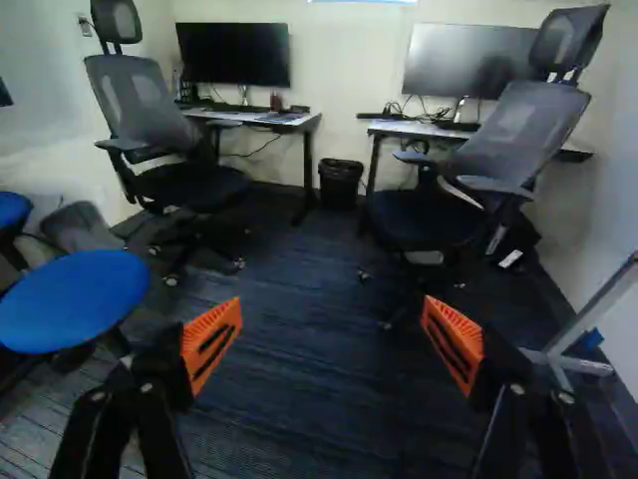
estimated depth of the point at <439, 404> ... 91.9 centimetres
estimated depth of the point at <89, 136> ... 143.7 centimetres
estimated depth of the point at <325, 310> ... 126.7 centimetres
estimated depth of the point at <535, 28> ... 139.2 centimetres
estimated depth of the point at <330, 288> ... 139.9 centimetres
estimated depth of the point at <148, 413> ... 9.3 centimetres
